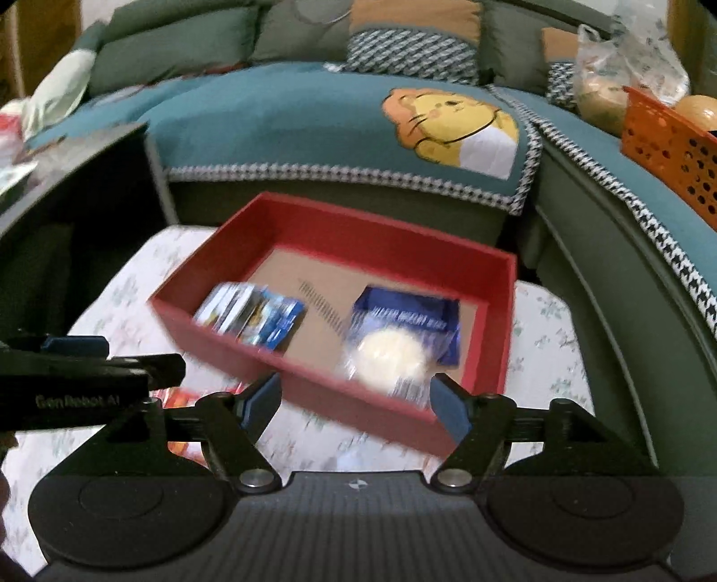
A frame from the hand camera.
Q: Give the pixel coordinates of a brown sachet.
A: Not in this picture
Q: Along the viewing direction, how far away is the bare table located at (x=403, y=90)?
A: No bare table in this image
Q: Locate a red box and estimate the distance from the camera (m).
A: (x=309, y=384), 0.216 m
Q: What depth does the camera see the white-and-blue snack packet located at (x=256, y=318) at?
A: 0.300 m
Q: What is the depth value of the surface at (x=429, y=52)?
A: 0.644 m
